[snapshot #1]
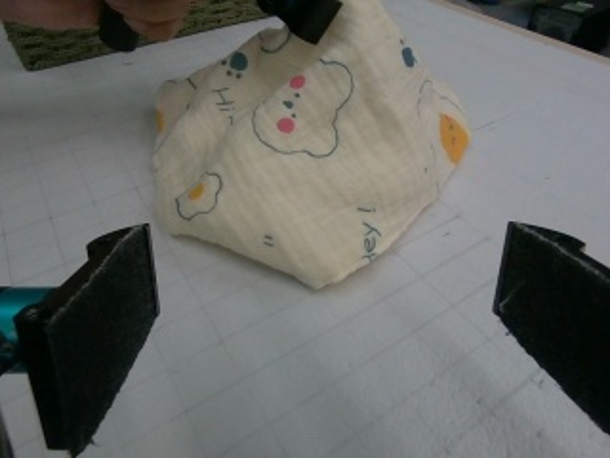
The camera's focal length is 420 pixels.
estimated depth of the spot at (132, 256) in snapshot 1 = 8.9 cm.
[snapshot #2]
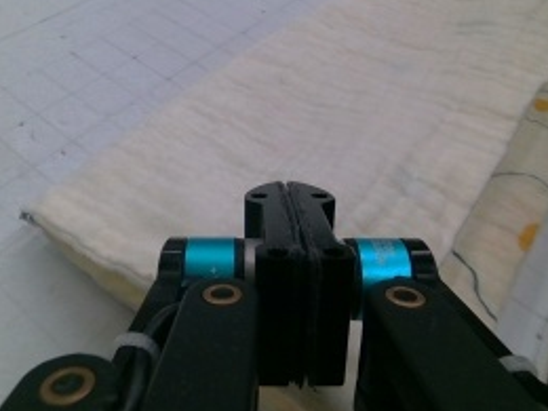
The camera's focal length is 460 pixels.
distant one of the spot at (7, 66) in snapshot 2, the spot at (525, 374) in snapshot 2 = The spot at (7, 66) in snapshot 2.
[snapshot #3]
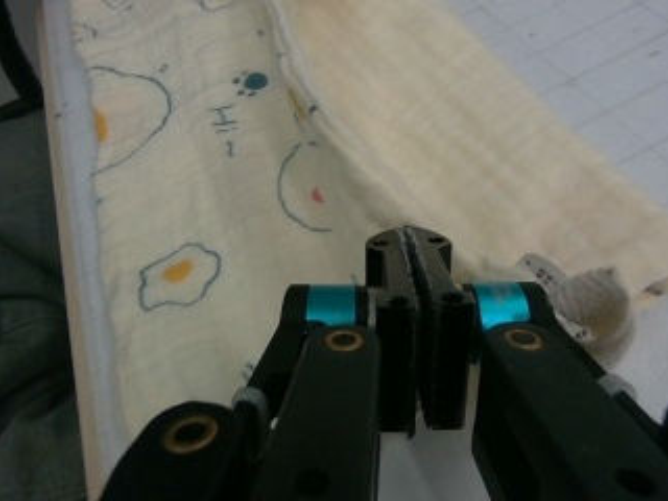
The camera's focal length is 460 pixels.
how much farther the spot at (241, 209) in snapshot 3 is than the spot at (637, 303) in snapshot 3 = 4.8 cm.
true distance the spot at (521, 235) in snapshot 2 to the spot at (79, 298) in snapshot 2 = 17.8 cm.
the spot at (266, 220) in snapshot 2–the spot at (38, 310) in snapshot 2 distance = 9.4 cm.
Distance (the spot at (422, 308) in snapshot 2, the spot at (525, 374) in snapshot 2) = 1.5 cm.
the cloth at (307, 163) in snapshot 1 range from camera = 19.7 cm.
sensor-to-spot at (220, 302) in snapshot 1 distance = 18.5 cm.
